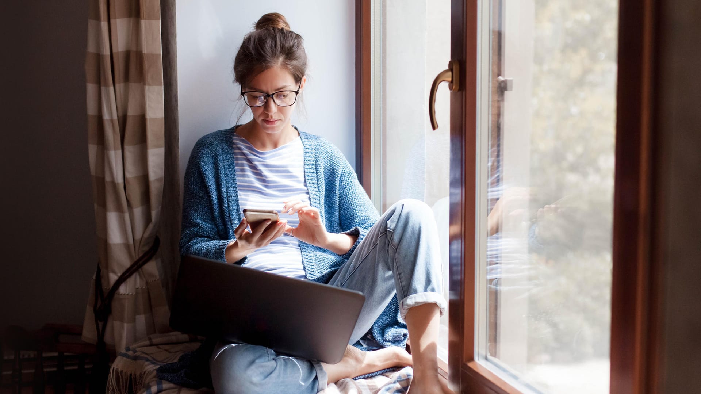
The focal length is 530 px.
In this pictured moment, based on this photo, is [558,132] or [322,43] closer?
[558,132]

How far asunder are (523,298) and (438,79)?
471 mm

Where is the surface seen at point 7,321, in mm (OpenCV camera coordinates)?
(-1209, 440, 1854)

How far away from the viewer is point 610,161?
72 centimetres

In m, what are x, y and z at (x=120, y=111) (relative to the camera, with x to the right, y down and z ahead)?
(-0.65, -0.24, 1.48)

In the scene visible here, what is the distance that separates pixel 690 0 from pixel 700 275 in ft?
0.97

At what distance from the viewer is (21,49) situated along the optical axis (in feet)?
6.13

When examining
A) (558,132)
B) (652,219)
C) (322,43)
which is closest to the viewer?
(652,219)

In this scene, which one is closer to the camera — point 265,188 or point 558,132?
point 558,132

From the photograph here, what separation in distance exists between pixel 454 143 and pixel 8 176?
164 cm

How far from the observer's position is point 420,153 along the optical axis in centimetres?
148

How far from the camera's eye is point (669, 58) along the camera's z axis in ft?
1.99

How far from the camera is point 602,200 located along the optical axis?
74 cm

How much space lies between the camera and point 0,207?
1.90 m

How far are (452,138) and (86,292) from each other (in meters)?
1.57

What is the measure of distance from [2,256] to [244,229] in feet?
4.05

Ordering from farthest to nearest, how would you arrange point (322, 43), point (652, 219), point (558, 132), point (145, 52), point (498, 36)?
point (322, 43), point (145, 52), point (498, 36), point (558, 132), point (652, 219)

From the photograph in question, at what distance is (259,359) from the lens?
44.0 inches

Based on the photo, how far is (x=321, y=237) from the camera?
1.35m

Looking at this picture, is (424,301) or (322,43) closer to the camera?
(424,301)

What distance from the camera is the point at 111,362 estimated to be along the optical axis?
5.16 ft

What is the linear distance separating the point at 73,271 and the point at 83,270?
0.04 metres

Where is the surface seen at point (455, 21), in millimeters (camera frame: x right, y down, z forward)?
(219, -367, 1101)
